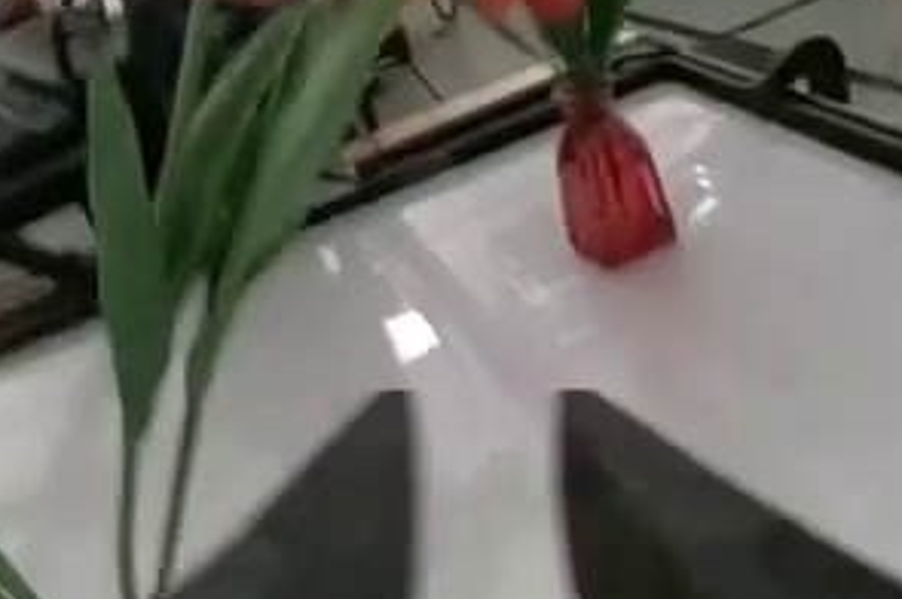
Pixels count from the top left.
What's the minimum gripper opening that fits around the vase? I'd put it at 5.8 cm.
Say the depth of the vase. It's about 61.3 cm away.
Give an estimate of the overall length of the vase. Roughly 11.8 cm.
